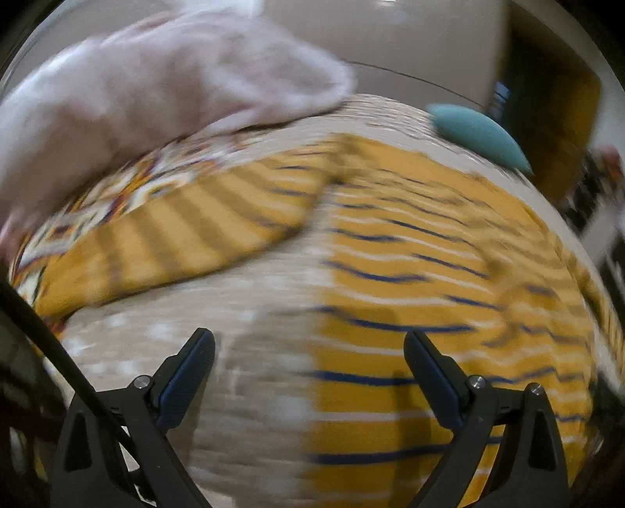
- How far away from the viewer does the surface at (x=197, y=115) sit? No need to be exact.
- 38 cm.
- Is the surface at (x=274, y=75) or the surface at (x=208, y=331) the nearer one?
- The surface at (x=208, y=331).
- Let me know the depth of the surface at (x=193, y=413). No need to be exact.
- 9 cm.
